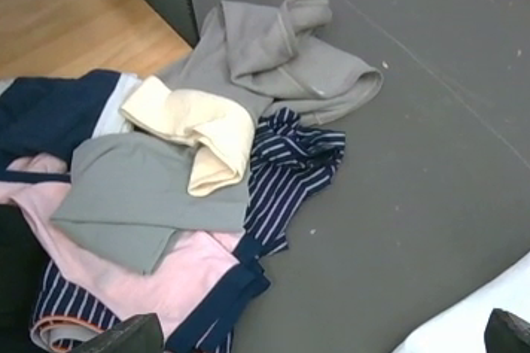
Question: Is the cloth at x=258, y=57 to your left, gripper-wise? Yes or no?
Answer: yes

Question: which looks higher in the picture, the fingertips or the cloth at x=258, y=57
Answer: the cloth at x=258, y=57

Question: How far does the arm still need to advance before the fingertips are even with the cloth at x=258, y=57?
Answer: roughly 0.282 m

